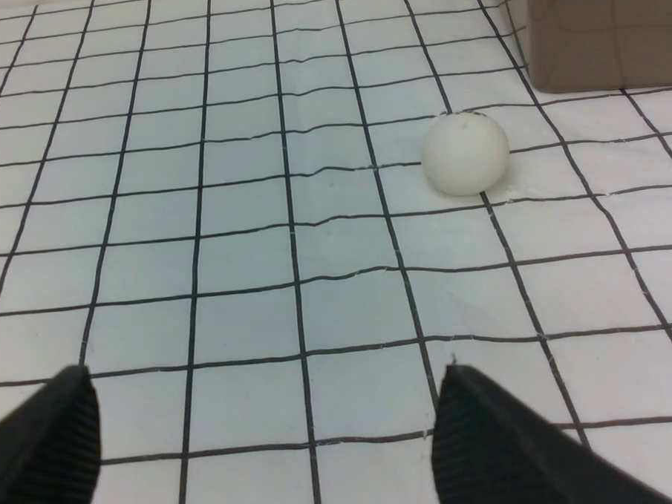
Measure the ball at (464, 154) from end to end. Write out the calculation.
Actual span ~ 3.9 cm
Edge pixels: (422, 154), (509, 154)
Apparent span = 509 - 422 = 87 px
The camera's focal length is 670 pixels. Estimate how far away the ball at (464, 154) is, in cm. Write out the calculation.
Depth = focal length * actual span / apparent span = 670 * 3.9 / 87 = 30.0 cm
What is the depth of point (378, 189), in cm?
34.7
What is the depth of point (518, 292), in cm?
29.0
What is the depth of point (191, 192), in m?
0.365
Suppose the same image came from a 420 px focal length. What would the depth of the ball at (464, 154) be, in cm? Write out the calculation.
Depth = focal length * actual span / apparent span = 420 * 3.9 / 87 = 18.8 cm
